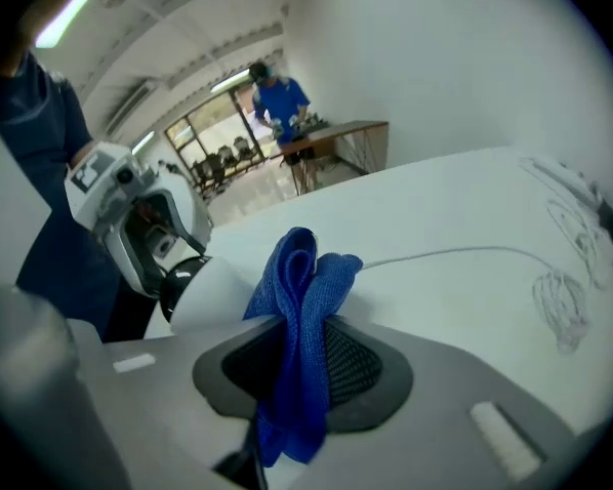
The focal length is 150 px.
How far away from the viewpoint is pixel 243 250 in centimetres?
27.0

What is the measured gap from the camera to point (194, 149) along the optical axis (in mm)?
3319

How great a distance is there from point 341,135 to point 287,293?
4.210 ft

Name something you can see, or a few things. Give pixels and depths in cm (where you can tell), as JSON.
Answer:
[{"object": "folded blue cloth", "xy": [301, 321], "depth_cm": 9.8}, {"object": "thin white cable", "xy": [463, 250]}]

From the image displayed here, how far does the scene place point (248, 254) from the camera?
0.844 ft

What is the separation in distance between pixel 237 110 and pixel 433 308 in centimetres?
532.2

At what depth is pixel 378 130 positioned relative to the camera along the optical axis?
105.2 cm

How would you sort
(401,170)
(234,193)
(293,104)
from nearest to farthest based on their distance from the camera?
(401,170), (293,104), (234,193)

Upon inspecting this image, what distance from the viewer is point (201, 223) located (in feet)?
0.39

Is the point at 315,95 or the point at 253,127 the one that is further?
the point at 253,127

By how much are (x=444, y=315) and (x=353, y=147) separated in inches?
80.82

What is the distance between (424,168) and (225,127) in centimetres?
513.5

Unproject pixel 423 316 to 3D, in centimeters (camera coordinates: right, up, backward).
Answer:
(10.6, -6.6, -11.5)

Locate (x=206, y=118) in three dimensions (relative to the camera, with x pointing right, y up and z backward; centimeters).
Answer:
(-271.1, 339.5, -301.9)

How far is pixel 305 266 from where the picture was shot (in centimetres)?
11.5

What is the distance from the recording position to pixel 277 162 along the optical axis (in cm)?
382.4

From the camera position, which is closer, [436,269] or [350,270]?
[350,270]

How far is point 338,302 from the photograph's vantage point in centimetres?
10.5
